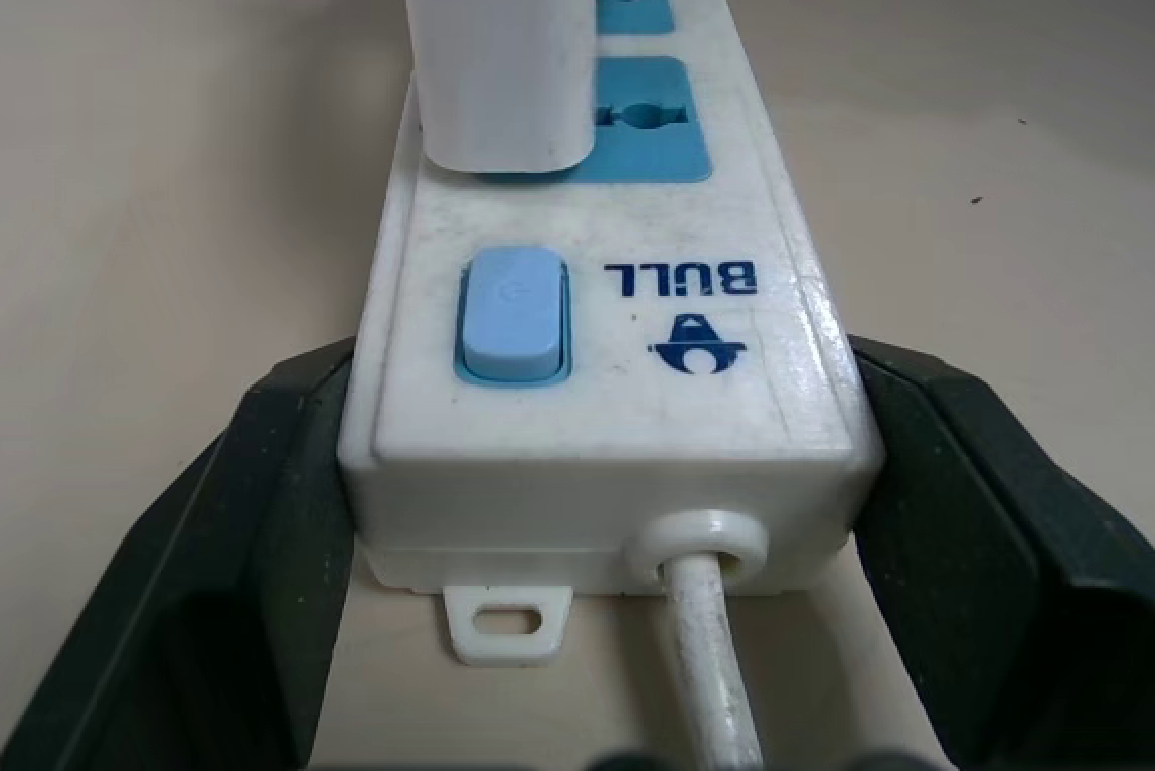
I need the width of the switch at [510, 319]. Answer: 1.1cm.
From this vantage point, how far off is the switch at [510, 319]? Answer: 8.8cm.
